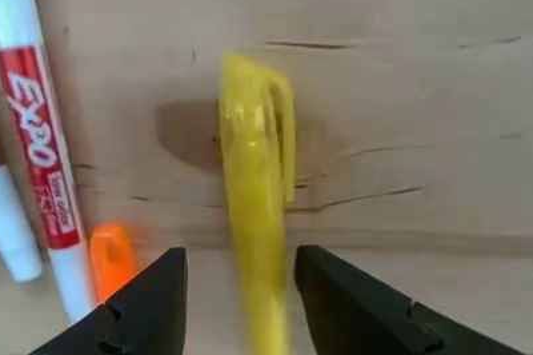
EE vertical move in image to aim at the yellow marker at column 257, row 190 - Up
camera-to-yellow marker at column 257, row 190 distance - 3.4 in
